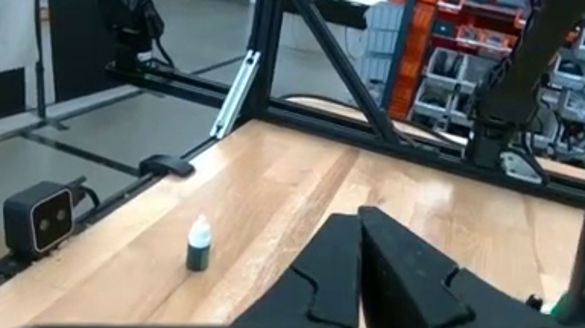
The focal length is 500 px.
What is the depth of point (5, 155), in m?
2.180
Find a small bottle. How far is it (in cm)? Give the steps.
Location: (201, 234)
Endpoints: (196, 271), (202, 215)
Size in the image = sqrt((202 - 196)^2 + (271 - 215)^2) = 56 px
True size: about 4.8 cm
Depth = focal length * true size / size in the image = 500 * 4.8 / 56 = 42.9 cm
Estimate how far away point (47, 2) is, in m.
2.406
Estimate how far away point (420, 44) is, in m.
2.370
